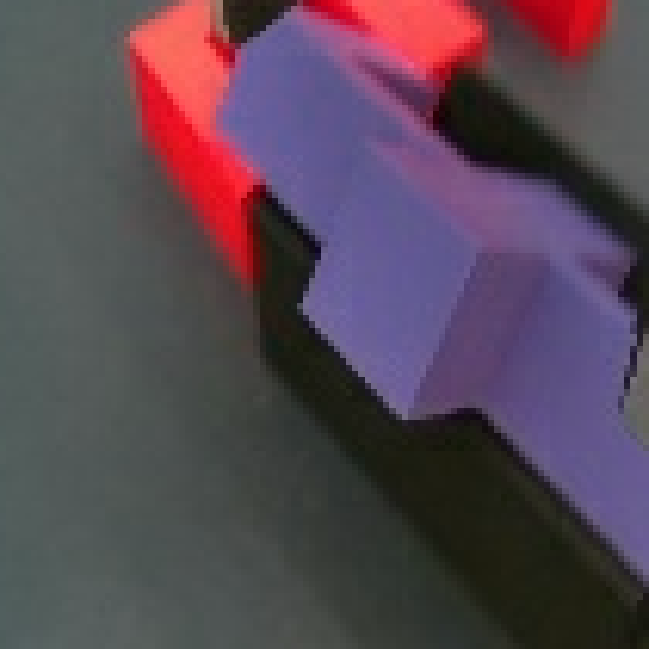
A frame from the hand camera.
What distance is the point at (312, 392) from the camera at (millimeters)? 271 mm.
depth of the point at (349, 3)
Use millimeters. 317 mm.
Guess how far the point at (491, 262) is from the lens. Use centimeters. 18.6 cm.
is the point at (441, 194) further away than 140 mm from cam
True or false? True.
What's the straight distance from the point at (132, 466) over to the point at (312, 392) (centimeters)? 5.2 cm.
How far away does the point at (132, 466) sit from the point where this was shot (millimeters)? 271 mm.
